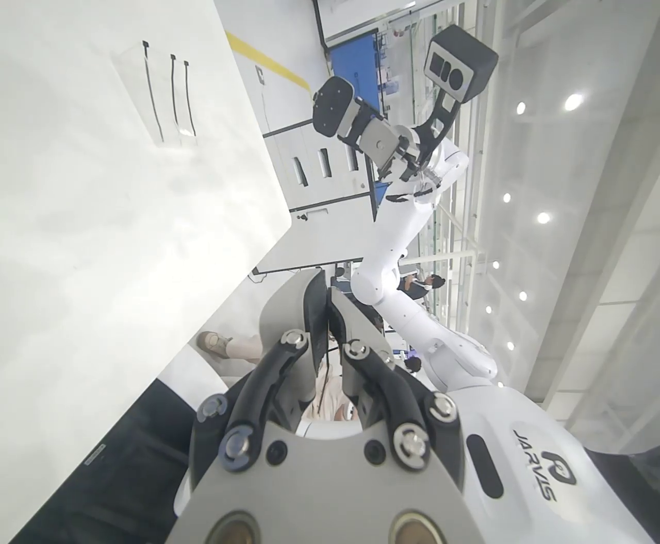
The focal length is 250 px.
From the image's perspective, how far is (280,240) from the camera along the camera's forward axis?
1364 millimetres

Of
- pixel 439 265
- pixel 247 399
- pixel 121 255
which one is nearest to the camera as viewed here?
pixel 247 399

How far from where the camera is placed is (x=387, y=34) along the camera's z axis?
3601 mm

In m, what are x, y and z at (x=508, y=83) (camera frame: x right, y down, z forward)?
(2.661, -3.013, 3.314)

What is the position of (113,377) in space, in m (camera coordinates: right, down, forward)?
(-0.212, 0.089, 0.228)

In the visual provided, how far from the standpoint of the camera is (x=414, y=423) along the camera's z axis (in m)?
0.06

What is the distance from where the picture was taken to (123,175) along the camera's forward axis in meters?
0.26

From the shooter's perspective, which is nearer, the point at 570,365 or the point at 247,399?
the point at 247,399

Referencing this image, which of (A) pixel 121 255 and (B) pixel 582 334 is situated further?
(B) pixel 582 334

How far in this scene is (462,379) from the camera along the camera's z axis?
1.589 ft

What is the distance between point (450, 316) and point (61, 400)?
6098mm

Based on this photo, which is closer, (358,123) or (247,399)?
(247,399)

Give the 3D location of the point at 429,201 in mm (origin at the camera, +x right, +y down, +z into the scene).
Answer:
(182, -154, 410)

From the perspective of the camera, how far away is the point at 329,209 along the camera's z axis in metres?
1.18

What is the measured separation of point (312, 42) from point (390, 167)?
4.61m

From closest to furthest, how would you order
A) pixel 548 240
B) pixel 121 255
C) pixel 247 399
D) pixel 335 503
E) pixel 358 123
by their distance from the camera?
1. pixel 335 503
2. pixel 247 399
3. pixel 121 255
4. pixel 358 123
5. pixel 548 240

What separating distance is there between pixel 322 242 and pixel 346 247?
0.14 metres

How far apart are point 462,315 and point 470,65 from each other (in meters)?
5.97

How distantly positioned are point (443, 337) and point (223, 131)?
63.5cm

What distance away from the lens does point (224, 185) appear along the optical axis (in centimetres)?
42.5

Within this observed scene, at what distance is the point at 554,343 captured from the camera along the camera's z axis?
3.31 m

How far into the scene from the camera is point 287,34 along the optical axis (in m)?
2.56

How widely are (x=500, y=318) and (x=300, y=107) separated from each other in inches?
188.17
